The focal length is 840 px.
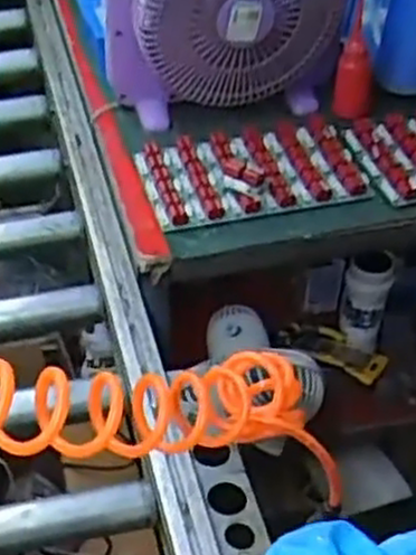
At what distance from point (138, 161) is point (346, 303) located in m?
0.419

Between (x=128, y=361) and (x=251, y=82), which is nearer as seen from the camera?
(x=128, y=361)

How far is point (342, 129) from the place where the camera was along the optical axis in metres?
1.154

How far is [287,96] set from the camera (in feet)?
3.835

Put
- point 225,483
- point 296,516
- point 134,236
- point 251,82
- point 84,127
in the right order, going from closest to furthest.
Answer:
point 225,483 < point 134,236 < point 251,82 < point 84,127 < point 296,516

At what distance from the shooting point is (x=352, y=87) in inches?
45.07

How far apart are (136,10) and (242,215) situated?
10.84 inches

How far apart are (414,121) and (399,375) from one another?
388 millimetres

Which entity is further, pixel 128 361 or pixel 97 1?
pixel 97 1

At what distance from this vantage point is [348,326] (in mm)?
1357

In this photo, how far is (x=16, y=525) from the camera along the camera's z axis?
767 mm

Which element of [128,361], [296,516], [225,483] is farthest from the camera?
[296,516]

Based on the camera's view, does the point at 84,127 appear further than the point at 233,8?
Yes

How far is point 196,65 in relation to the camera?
43.30 inches

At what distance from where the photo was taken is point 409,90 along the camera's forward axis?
119.2 cm

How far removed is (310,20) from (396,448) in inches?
28.64

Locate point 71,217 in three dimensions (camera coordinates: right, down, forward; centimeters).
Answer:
(-17.5, -7.4, 108.1)

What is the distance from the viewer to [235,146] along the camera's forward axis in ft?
3.683

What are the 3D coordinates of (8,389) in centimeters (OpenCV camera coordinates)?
(-11.7, 6.5, 48.3)

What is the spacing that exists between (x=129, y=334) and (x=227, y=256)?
16.6cm

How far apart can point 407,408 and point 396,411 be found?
0.017 metres

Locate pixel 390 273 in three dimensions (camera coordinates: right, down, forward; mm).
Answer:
(273, -1, 1336)

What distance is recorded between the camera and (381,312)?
1356 mm
